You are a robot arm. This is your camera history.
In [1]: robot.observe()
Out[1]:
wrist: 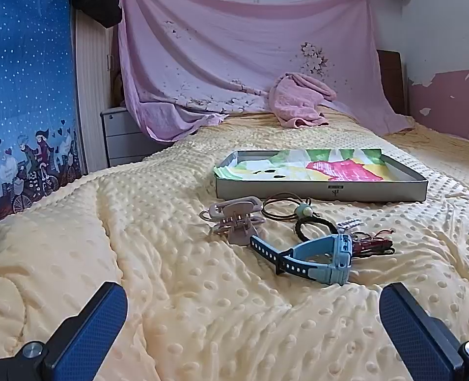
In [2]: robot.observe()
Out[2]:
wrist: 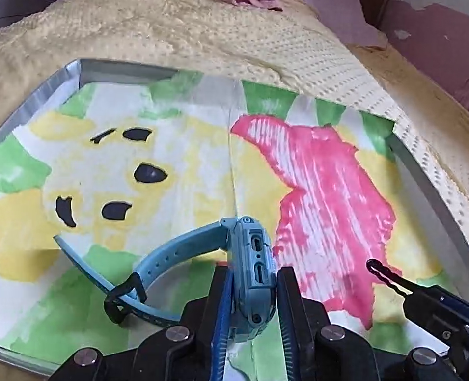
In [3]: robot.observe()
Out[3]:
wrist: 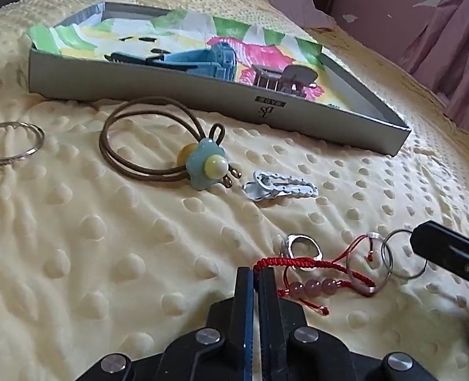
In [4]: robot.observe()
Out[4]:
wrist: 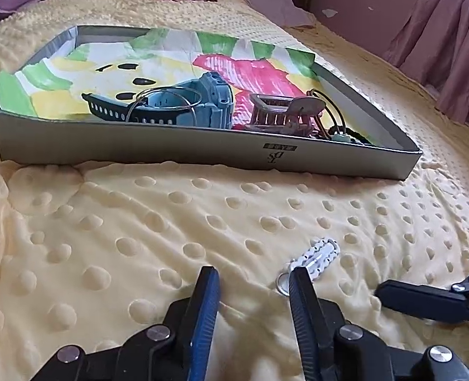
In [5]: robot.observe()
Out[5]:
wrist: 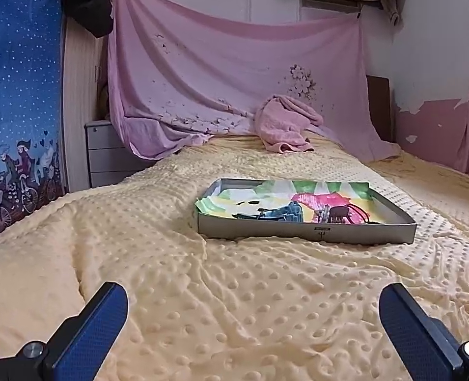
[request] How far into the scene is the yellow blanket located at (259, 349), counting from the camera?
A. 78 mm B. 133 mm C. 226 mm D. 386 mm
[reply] C.
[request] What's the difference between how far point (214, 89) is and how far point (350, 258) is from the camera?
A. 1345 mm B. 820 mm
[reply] A.
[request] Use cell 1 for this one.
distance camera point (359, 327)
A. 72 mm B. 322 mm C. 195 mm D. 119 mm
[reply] C.
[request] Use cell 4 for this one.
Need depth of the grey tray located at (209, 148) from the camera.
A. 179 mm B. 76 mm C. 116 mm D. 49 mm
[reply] A.
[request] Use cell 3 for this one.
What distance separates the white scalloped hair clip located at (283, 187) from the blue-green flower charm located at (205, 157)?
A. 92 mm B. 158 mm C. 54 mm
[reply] C.
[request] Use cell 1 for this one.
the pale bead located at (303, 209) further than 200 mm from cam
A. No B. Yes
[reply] B.
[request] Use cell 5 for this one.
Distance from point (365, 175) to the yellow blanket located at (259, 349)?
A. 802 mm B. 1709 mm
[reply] A.
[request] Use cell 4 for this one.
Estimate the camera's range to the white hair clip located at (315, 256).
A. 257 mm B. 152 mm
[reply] B.
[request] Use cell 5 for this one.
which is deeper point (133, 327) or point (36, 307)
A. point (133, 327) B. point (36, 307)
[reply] A.
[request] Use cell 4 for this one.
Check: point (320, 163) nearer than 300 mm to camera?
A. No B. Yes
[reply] B.
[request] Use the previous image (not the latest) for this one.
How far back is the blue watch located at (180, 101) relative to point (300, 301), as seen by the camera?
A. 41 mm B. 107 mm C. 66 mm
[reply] B.
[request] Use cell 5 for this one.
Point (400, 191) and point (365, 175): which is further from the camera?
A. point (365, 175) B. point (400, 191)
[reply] A.
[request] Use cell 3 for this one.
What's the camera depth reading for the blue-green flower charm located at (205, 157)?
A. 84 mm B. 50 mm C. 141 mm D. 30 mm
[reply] C.
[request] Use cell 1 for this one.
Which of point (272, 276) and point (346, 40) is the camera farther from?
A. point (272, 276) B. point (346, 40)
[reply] B.
